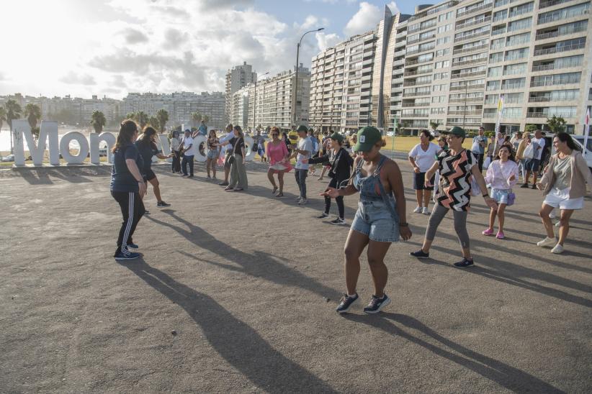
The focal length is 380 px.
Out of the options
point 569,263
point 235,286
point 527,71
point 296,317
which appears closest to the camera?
point 296,317

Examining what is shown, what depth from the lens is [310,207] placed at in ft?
32.0

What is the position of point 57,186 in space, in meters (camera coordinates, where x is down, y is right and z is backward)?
(-0.33, -7.57, -12.02)

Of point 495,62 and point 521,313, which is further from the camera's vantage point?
point 495,62

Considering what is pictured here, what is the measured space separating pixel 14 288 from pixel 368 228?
4.02m

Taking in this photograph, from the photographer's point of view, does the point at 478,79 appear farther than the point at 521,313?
Yes

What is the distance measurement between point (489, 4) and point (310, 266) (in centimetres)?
7424

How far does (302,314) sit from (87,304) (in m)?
2.25

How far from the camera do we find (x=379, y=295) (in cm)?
391

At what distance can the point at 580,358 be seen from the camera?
3145mm

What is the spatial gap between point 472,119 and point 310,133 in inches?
2396

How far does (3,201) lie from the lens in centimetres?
939

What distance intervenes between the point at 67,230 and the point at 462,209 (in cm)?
673

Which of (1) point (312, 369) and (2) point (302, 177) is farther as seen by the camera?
(2) point (302, 177)

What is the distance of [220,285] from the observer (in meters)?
4.57

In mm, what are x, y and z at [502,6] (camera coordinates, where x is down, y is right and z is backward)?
(-30444, 32852, -60125)

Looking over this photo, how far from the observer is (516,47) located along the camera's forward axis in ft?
190

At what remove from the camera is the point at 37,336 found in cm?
329

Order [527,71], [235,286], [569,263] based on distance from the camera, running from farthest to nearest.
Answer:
[527,71], [569,263], [235,286]

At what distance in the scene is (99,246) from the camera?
5.98 m

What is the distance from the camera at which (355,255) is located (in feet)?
12.3

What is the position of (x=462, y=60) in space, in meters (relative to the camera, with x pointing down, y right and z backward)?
(-25.18, 30.77, -69.69)

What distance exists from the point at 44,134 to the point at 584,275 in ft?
61.1
